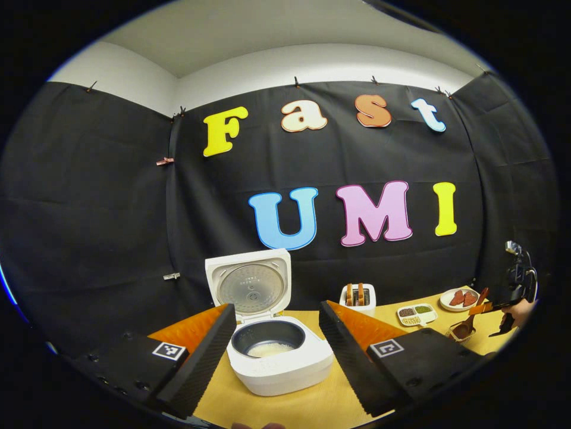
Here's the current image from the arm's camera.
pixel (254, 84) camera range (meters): 0.96
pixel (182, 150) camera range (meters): 1.00
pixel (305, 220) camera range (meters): 0.88
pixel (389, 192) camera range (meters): 0.79
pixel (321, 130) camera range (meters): 0.87
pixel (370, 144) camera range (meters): 0.81
